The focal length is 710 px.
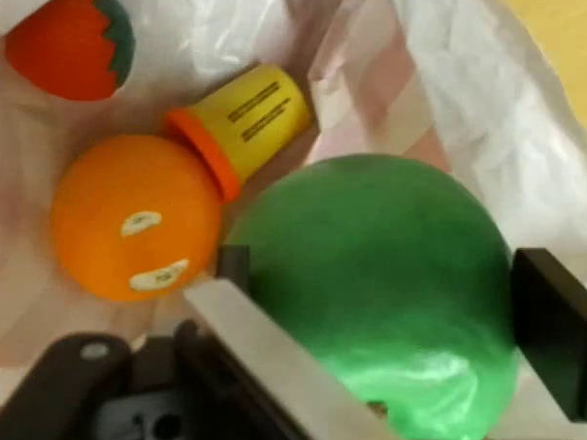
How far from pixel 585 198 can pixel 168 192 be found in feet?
0.544

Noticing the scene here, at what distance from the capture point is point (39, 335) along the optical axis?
0.362 m

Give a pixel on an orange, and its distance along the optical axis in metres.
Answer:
[133, 206], 0.305 metres

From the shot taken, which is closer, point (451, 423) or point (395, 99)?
point (451, 423)

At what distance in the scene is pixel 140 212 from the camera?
306 millimetres

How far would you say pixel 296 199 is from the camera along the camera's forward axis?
169mm

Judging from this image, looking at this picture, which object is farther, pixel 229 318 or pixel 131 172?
pixel 131 172

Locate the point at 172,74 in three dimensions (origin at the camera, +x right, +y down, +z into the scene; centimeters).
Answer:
(-5.7, -6.9, 33.1)

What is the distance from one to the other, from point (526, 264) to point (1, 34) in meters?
0.208

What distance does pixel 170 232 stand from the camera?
1.020ft

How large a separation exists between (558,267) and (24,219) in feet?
0.832

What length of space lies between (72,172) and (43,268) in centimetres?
5.9

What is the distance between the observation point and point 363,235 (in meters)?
0.157

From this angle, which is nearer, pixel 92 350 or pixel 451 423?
pixel 92 350

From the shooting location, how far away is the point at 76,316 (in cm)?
36.6

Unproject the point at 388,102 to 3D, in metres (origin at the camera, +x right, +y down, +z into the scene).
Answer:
(0.046, -0.058, 0.349)

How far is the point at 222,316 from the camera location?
12.0cm

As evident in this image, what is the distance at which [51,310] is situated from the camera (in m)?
0.359
